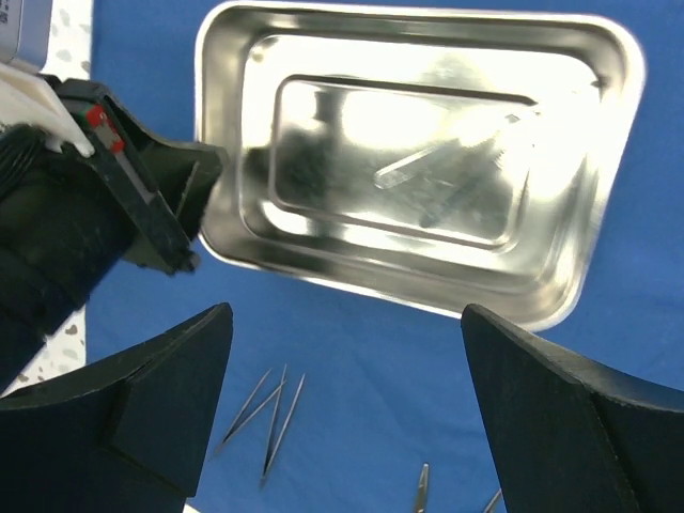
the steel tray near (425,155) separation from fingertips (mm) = 155
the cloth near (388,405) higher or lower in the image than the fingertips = lower
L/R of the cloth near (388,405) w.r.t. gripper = right
